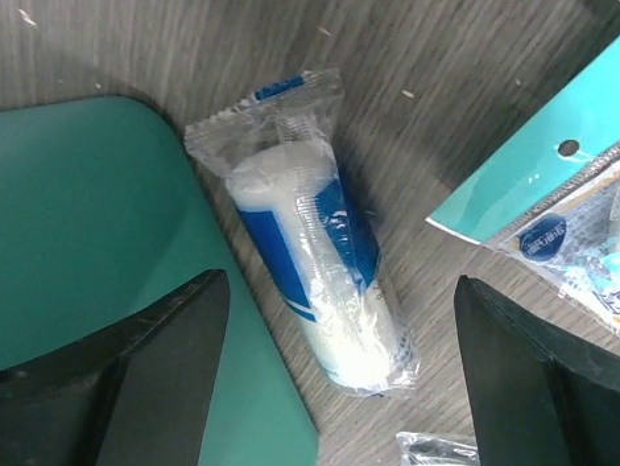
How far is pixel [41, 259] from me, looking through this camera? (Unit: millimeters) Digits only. 127
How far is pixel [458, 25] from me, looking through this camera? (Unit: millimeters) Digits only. 119
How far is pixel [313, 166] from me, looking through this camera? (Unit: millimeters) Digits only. 135
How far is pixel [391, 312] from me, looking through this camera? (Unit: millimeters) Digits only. 162
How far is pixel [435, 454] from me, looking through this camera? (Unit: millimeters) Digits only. 225
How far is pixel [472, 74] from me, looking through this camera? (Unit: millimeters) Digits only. 124
